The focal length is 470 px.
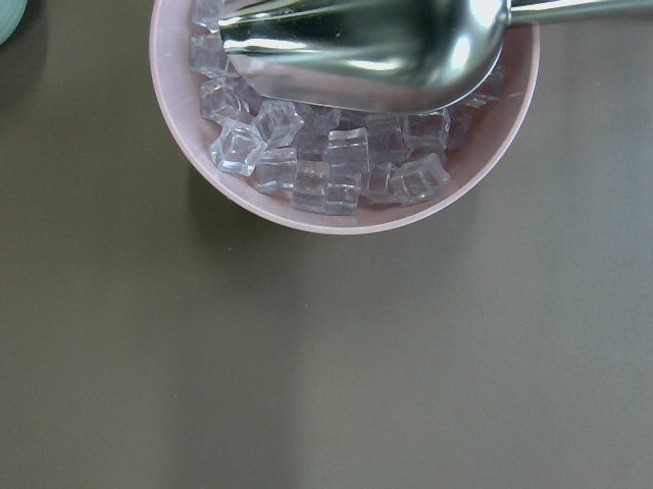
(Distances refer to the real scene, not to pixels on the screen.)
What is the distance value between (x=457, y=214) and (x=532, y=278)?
68 millimetres

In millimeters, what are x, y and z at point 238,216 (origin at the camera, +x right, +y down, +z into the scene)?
(-63, -19, 333)

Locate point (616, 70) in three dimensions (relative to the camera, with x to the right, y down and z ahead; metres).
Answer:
(0.207, -0.124, 0.337)

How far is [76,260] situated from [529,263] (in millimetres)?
318

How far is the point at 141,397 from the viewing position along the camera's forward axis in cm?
32.7

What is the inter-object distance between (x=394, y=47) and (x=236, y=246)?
171mm

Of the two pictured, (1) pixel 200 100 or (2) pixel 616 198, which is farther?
(2) pixel 616 198

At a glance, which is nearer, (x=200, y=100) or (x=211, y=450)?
(x=200, y=100)

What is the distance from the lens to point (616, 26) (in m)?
0.339

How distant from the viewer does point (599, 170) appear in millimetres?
332

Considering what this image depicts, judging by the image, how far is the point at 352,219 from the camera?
0.276m

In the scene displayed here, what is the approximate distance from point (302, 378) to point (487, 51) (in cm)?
23.2

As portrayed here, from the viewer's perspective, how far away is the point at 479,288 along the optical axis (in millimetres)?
329

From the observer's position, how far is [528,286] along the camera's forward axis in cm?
32.8

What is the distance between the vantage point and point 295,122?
10.81 inches

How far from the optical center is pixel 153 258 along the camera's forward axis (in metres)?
0.332

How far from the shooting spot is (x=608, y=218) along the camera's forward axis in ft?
1.084

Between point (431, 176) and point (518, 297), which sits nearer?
point (431, 176)

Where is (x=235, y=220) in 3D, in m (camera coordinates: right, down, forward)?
(-0.065, -0.016, 0.333)

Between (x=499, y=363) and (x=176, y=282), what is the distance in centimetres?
23.2

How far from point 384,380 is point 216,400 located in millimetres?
117
